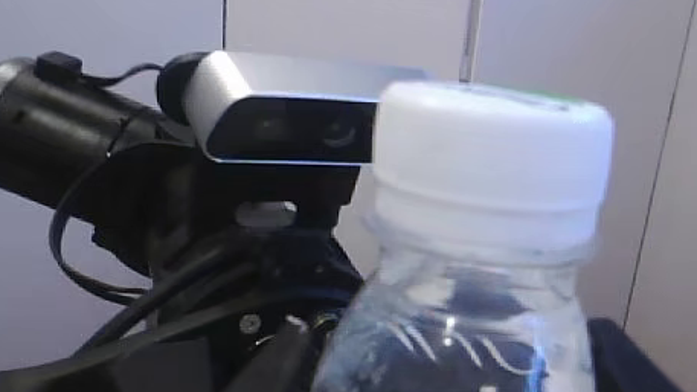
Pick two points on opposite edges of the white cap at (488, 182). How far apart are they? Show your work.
True size ~ 2.0 cm
Opposite edges: (482, 244), (498, 89)
Size in pixels = sqrt((498 - 482)**2 + (244 - 89)**2) = 156 px
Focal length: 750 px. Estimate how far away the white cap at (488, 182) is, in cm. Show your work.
Depth = focal length * true size / size in pixels = 750 * 2.0 / 156 = 9.6 cm
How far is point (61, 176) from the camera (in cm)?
33.1
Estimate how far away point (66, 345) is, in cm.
118.4
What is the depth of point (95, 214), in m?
0.33
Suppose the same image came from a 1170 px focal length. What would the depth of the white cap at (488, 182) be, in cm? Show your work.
Depth = focal length * true size / size in pixels = 1170 * 2.0 / 156 = 15.0 cm
